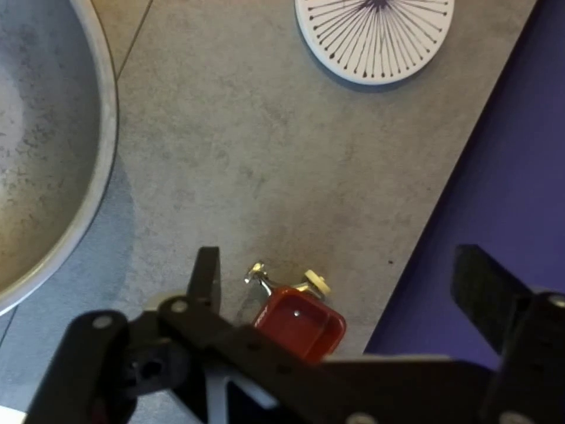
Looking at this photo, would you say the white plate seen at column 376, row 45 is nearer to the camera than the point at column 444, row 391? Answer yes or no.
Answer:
no
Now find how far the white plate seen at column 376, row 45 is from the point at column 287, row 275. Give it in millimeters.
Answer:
About 157 mm.
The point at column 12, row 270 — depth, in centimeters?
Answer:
Roughly 20.1 cm from the viewpoint.
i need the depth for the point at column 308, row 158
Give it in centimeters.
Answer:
Close to 28.1 cm.
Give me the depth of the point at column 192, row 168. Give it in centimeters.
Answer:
Its depth is about 26.2 cm.
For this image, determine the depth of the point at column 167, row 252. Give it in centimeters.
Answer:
26.7 cm from the camera.
